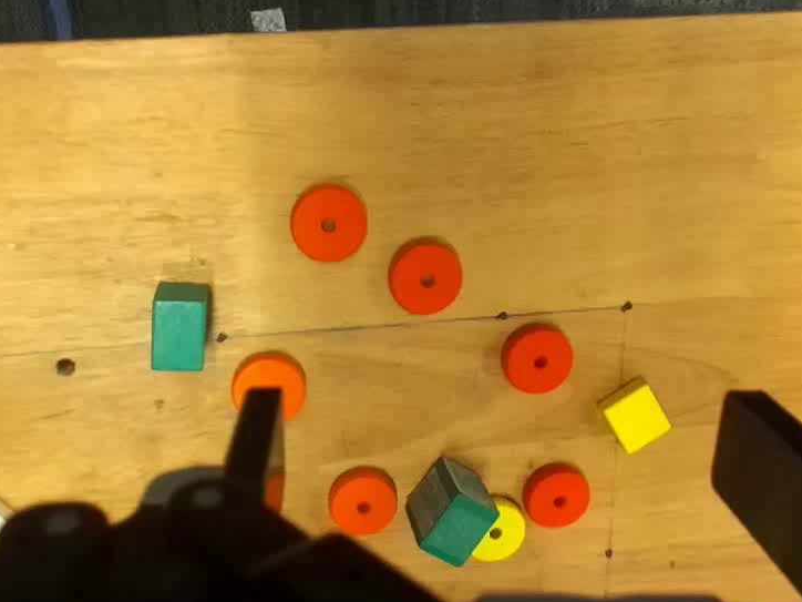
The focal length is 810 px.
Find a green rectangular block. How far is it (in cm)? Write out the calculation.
Location: (184, 298)
Opposite edges: (153, 325), (207, 328)
Size in pixels = √((207 - 153)² + (328 - 325)²) = 54 px
Physical size ≈ 2.4 cm
Depth = focal length × physical size / size in pixels = 810 × 2.4 / 54 = 36.0 cm
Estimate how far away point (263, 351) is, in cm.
41.0
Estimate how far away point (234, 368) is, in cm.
41.1
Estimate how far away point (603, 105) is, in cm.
39.5
